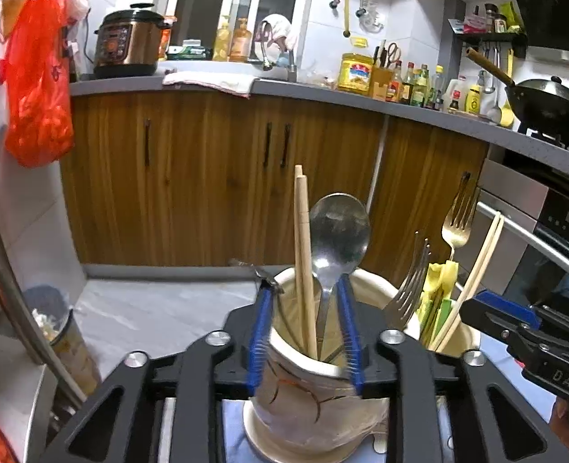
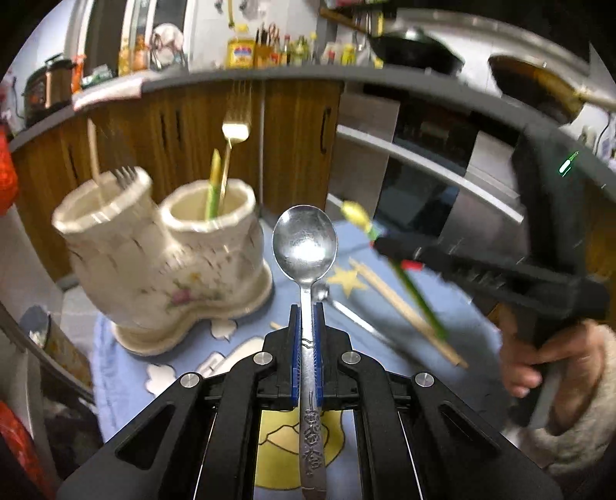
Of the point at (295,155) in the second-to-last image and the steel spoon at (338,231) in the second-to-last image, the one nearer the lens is the steel spoon at (338,231) in the second-to-last image.
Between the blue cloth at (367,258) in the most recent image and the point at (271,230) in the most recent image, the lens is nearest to the blue cloth at (367,258) in the most recent image.
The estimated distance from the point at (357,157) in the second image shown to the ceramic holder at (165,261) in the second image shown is 573 mm.
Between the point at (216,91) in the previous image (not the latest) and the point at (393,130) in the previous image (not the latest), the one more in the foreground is the point at (216,91) in the previous image (not the latest).
